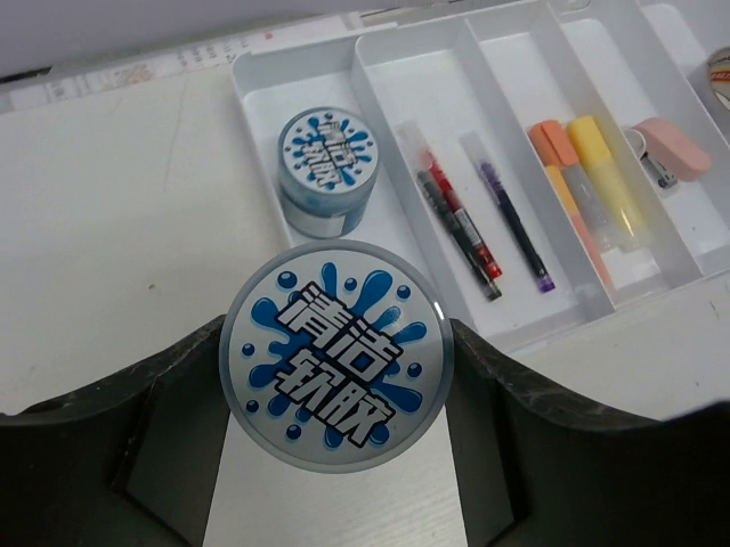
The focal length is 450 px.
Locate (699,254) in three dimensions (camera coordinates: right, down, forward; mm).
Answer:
(280, -19, 361)

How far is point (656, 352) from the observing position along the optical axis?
33.6 centimetres

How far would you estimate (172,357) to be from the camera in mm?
104

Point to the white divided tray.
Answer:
(502,80)

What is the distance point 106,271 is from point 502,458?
30.8 cm

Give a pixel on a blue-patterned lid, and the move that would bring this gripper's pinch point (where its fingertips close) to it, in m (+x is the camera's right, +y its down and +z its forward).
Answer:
[337,356], offset (0.000, 0.004, -0.029)

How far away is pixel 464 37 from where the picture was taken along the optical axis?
0.367 meters

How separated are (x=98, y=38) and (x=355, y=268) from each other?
0.356 meters

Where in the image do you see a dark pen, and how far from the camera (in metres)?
(510, 219), 0.341 metres

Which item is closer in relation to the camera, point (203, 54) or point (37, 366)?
point (37, 366)

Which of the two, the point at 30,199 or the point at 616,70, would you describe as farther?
the point at 616,70

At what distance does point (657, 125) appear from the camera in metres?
0.355

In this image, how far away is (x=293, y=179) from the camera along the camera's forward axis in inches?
10.35

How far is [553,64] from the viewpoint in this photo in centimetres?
39.1

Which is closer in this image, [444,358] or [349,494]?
[444,358]

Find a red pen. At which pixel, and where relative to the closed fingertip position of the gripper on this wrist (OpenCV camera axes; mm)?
(469, 228), offset (89, -53, 184)

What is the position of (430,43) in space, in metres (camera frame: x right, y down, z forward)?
(0.062, -0.197, 0.374)

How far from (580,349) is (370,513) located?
190 millimetres

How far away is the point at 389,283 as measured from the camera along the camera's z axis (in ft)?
0.401

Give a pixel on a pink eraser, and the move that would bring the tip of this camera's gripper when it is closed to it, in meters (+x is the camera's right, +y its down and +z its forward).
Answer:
(673,146), offset (0.252, -0.119, 0.195)

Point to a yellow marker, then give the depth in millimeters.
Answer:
(605, 177), 353 millimeters

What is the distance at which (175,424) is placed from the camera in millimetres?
86

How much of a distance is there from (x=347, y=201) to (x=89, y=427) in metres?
0.220
